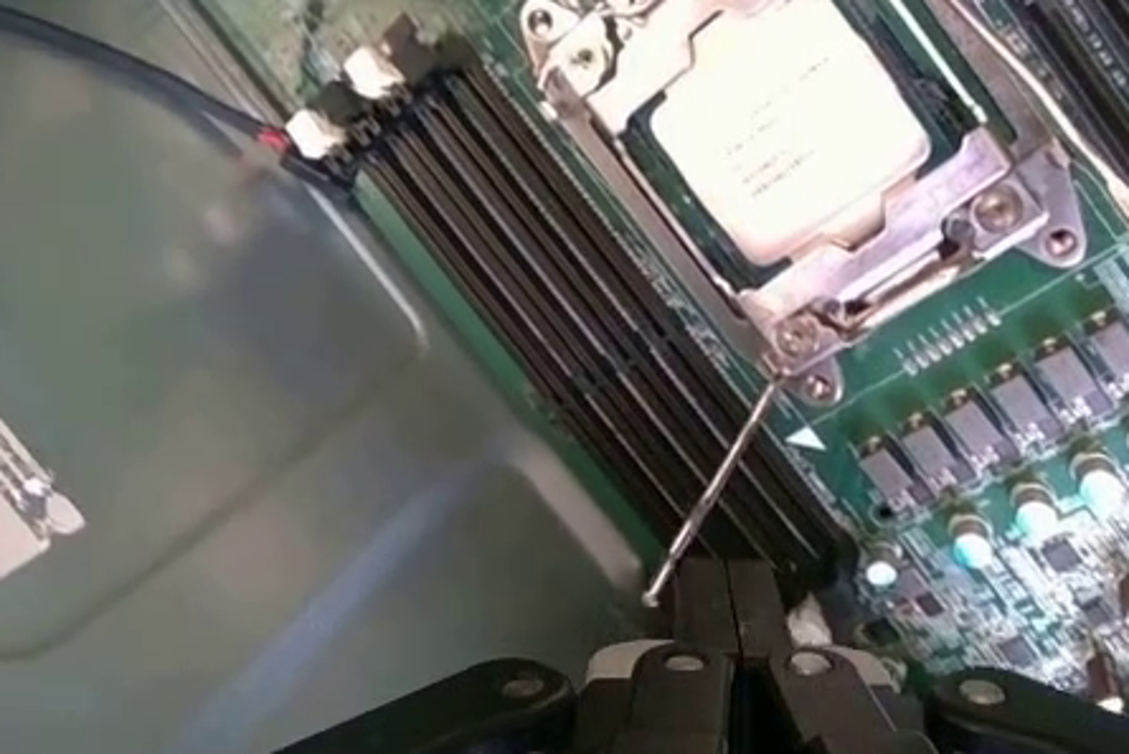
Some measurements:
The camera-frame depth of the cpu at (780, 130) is 18.9 cm.
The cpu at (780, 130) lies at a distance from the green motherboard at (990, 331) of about 5.8 cm.
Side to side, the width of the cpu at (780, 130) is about 4.2 cm.
